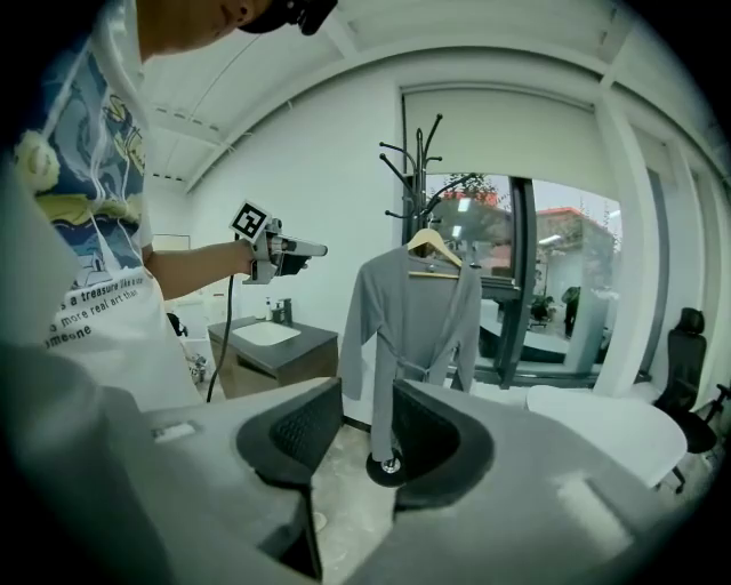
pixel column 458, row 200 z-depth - 93.3 centimeters
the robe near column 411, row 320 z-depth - 58.4 centimeters
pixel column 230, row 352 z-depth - 76.3 centimeters
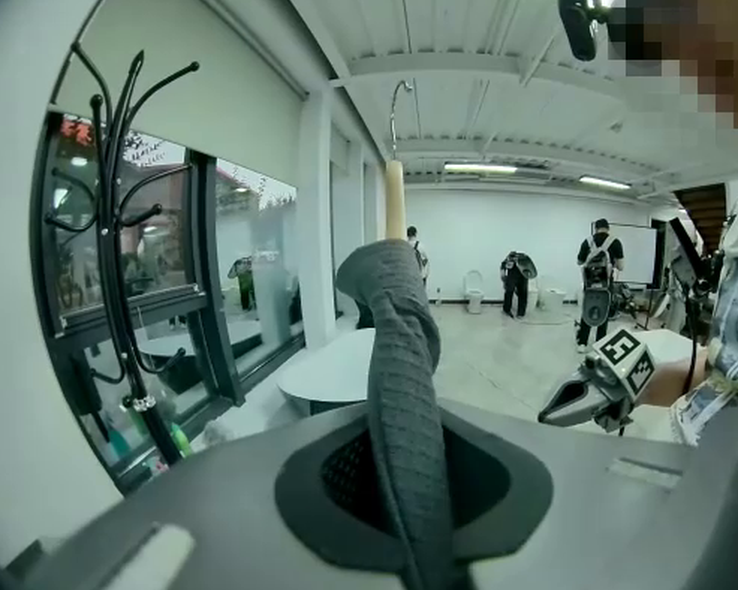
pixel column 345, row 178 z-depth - 257.8 centimeters
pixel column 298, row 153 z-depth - 160.7 centimeters
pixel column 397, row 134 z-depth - 276.3 centimeters
